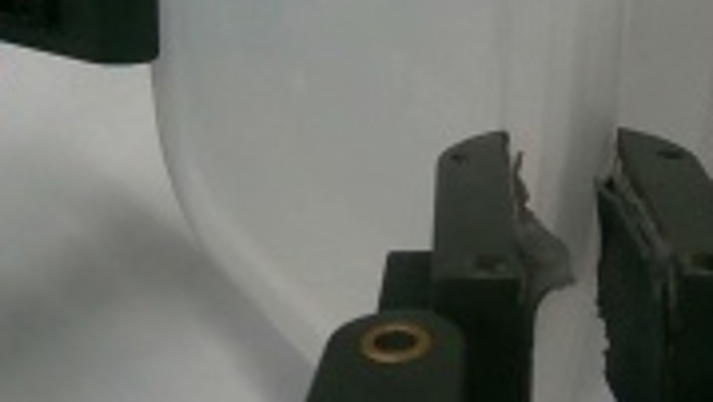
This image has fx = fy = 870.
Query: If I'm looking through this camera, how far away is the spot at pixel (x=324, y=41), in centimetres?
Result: 16.4 cm
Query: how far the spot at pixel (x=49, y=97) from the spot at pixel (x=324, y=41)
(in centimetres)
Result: 28.9 cm
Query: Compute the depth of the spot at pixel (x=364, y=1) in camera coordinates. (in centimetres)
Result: 14.8 cm
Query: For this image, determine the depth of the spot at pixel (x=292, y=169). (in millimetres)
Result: 185 mm
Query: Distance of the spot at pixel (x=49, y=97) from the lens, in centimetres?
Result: 42.0 cm
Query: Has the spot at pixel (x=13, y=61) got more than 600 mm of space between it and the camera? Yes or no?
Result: No
